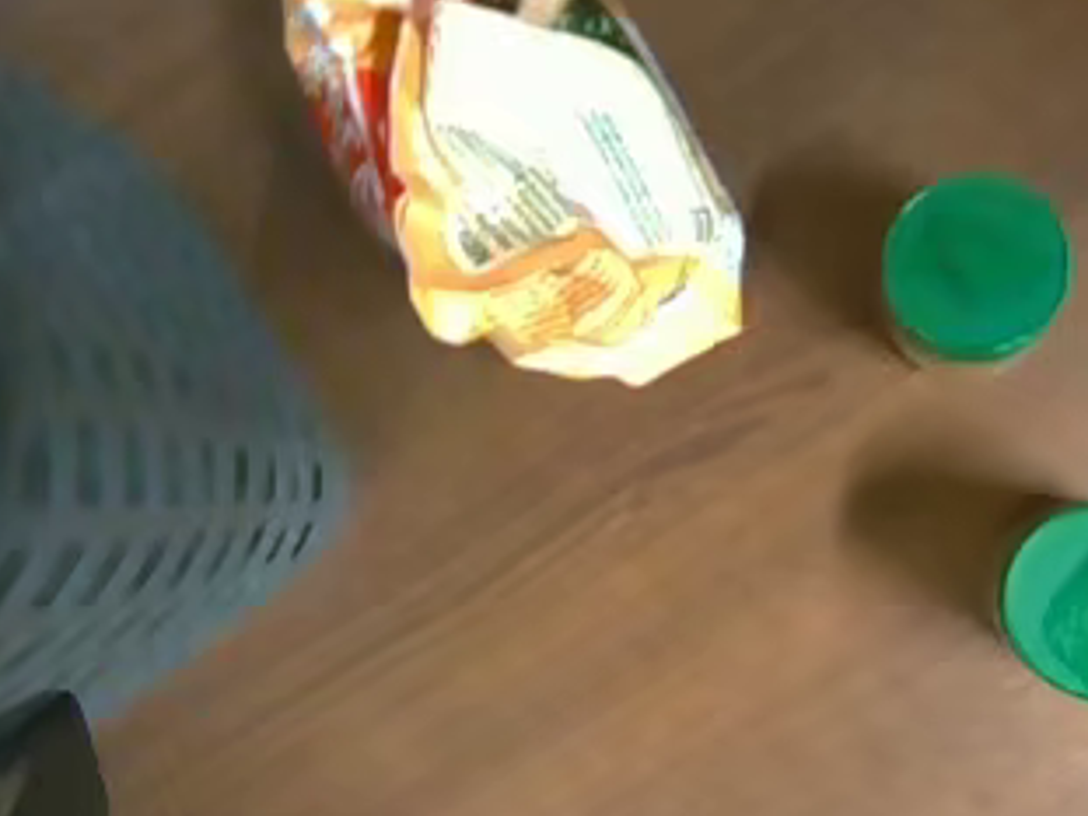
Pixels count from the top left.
Q: Could a parallel gripper set to 0.1 m close around the green lid at (974, 239)? Write 1 for yes and 0 for no.
A: 1
Q: How much distance separates the camera from the orange spaghetti pack in meters? Round it.
A: The orange spaghetti pack sits about 0.40 m away.
